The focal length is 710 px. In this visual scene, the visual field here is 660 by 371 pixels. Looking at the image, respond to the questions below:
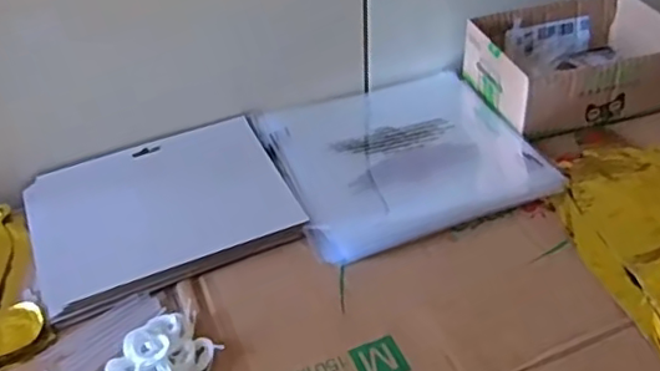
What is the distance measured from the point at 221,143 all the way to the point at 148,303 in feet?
0.60

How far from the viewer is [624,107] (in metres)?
0.68

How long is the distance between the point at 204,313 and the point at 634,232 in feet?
1.14

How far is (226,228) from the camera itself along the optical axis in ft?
1.93

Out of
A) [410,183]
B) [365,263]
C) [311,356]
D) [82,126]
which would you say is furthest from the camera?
[82,126]

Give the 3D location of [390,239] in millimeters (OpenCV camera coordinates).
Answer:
(50, 44, 578)

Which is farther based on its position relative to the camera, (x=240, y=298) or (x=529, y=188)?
(x=529, y=188)

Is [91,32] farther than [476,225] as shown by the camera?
Yes

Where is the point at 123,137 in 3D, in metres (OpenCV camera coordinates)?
(-0.204, -0.048, 0.705)

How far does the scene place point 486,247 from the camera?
1.875 ft

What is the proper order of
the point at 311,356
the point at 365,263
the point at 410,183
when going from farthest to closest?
the point at 410,183, the point at 365,263, the point at 311,356

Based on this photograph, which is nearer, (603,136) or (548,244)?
(548,244)

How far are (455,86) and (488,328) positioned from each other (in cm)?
32.3

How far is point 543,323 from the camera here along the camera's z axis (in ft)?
1.67

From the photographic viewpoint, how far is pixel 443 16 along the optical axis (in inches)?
33.62

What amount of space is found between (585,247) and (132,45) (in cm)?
45.6

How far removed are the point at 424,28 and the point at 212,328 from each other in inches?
19.22

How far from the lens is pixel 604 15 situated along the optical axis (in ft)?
2.48

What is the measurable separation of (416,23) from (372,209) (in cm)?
34.1

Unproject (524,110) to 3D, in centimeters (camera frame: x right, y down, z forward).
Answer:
(17.9, -6.9, 64.3)

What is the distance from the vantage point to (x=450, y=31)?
858 mm

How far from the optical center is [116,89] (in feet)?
2.27

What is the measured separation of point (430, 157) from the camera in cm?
64.6
